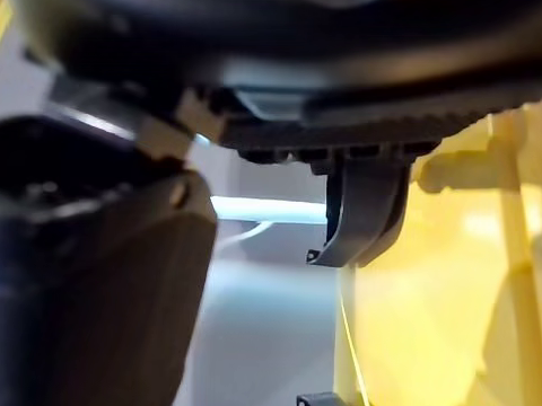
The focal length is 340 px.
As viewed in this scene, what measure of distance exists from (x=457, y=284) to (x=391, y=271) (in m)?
0.078

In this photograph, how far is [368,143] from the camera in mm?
77

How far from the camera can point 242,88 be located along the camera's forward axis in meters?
0.055

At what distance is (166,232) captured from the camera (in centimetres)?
6.2

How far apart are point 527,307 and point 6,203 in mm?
147

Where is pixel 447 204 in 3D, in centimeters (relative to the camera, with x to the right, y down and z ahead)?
(9.0, 0.1, 16.8)

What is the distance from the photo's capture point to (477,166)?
0.147 metres

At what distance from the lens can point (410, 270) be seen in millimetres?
203

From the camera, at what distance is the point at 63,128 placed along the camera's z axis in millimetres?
52

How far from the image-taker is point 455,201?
161 millimetres

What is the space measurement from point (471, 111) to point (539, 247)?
7.5 cm

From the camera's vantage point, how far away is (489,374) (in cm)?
12.7

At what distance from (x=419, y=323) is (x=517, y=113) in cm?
12.2

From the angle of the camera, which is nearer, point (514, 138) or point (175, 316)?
point (175, 316)

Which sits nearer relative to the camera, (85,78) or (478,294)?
(85,78)

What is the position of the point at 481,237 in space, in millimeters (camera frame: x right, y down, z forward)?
(90, 15, 140)

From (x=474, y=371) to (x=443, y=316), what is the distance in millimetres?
31

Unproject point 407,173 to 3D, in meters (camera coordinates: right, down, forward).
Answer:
(0.080, -0.017, 0.196)

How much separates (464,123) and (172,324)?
7.3cm

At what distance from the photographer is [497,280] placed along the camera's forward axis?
0.128m

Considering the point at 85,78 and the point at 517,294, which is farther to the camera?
the point at 517,294

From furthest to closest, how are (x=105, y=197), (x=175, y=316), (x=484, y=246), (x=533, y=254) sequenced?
(x=484, y=246)
(x=533, y=254)
(x=175, y=316)
(x=105, y=197)

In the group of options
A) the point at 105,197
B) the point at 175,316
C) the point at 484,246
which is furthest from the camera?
the point at 484,246
